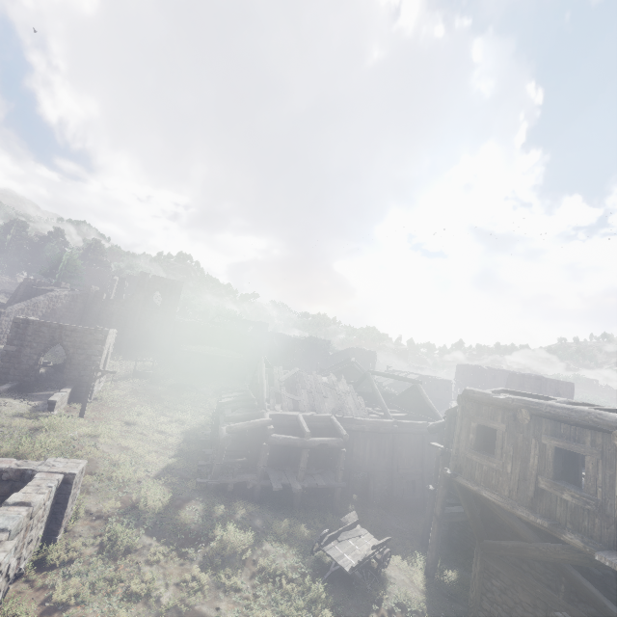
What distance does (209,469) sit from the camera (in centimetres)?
1723

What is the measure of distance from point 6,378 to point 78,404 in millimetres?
5051

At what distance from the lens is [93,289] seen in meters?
41.8

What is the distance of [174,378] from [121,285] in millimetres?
27173

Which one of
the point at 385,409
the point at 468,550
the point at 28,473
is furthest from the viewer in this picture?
the point at 385,409

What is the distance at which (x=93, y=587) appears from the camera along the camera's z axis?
30.8 ft

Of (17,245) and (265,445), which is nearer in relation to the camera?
(265,445)

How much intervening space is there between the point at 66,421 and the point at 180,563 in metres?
11.2

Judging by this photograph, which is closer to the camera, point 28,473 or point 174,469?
point 28,473

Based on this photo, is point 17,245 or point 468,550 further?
point 17,245

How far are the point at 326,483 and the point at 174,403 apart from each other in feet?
60.8

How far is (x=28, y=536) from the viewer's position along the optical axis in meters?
8.91

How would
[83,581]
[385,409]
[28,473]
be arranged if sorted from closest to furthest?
[83,581] → [28,473] → [385,409]

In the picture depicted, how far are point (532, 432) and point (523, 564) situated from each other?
5082 millimetres

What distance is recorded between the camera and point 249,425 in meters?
17.0

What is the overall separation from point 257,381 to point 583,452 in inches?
699

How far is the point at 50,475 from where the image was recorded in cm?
1043

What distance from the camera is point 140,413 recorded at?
24.8 metres

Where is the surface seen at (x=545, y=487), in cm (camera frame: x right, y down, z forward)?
(651, 492, 848)

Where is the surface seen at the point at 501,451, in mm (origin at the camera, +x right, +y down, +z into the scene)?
(6133, 4543, 9789)

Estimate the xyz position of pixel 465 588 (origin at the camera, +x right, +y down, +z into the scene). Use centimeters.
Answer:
(697, 1247, 1373)

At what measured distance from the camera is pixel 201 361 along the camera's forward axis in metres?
40.1

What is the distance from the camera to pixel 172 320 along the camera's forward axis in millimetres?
45844
